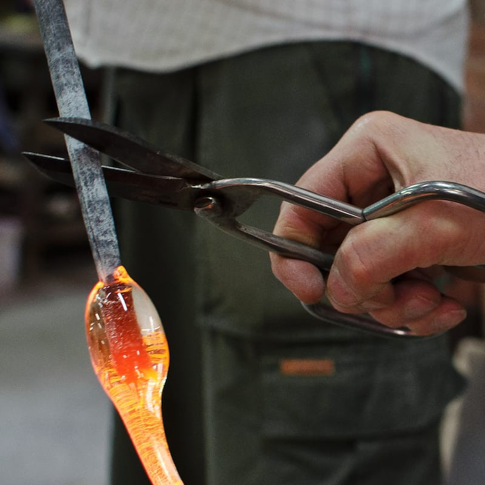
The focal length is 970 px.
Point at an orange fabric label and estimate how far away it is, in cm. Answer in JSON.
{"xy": [307, 367], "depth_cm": 81.5}
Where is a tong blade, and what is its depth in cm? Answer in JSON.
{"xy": [130, 149], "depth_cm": 51.0}
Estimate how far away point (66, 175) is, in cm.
53.8
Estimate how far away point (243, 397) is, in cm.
82.6
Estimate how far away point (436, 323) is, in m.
0.598
